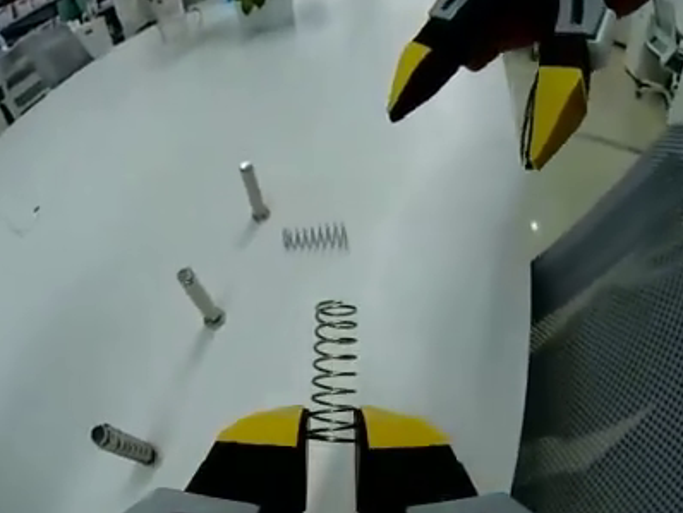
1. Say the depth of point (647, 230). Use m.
About 0.168 metres.
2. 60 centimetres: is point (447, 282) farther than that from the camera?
No.
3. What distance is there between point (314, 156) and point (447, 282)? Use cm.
About 19.6 centimetres.
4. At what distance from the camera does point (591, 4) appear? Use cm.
About 11.2 centimetres.
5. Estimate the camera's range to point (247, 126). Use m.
About 0.427 metres.
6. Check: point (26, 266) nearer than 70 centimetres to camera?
Yes.
